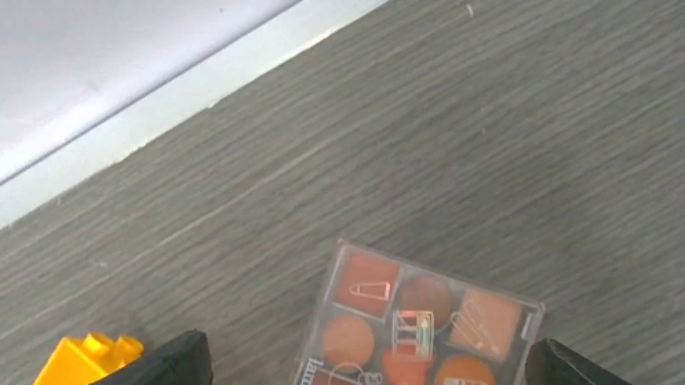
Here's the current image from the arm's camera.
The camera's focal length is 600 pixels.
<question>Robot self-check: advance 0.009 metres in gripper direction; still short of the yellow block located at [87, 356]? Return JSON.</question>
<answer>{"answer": true}</answer>
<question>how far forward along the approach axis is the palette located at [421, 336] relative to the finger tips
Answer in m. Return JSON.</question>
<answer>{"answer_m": 0.029}</answer>
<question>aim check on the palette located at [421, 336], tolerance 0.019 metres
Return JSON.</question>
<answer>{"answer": false}</answer>
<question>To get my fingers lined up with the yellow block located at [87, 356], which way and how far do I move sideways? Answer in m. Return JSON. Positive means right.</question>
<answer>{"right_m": -0.090}</answer>
